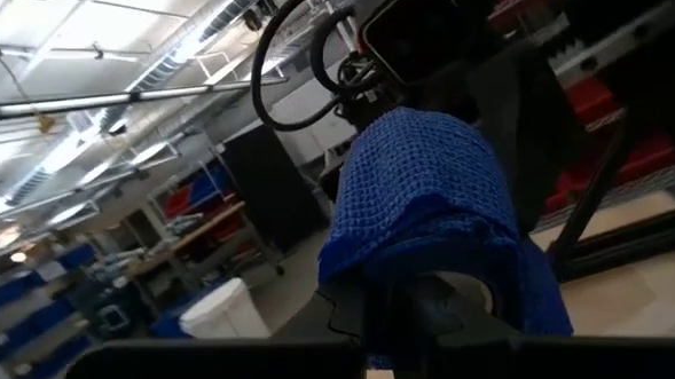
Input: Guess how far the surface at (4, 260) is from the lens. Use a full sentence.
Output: From the look of it, the surface at (4, 260) is 4.70 meters from the camera.
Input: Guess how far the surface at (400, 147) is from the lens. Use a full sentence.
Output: From the look of it, the surface at (400, 147) is 0.10 meters from the camera.
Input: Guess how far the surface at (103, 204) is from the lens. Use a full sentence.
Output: From the look of it, the surface at (103, 204) is 5.41 meters from the camera.
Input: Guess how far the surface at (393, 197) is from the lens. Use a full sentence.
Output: From the look of it, the surface at (393, 197) is 0.09 meters from the camera.
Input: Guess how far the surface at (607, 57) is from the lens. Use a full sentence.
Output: From the look of it, the surface at (607, 57) is 0.16 meters from the camera.
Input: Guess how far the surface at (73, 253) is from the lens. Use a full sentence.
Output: From the look of it, the surface at (73, 253) is 5.03 meters from the camera.
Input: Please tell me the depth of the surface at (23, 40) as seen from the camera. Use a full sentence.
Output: In camera coordinates, the surface at (23, 40) has a depth of 3.20 meters.
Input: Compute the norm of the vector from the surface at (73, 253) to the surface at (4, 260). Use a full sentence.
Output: The surface at (73, 253) and the surface at (4, 260) are 0.72 meters apart.
